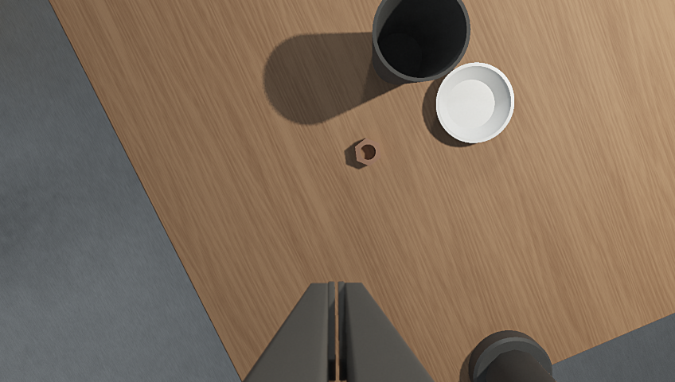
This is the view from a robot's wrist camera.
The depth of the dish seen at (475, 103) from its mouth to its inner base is 14 millimetres.
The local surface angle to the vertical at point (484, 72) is 40°.
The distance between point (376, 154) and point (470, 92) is 120 millimetres.
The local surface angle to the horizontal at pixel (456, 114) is 0°.
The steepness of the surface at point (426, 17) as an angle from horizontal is 84°.
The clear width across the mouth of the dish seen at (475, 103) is 75 millimetres.
